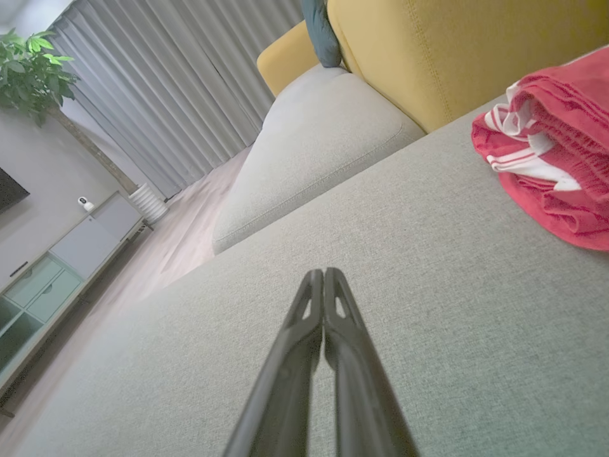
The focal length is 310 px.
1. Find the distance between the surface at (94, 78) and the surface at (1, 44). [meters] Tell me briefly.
The distance is about 0.92 metres.
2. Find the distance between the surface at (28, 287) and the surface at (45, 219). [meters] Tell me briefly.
The distance is about 0.92 metres.
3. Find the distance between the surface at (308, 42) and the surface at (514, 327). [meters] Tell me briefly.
The distance is about 2.81 metres.
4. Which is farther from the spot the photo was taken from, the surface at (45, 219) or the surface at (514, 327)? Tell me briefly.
The more distant is the surface at (45, 219).
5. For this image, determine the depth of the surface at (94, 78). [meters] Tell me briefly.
Estimated at 3.59 metres.
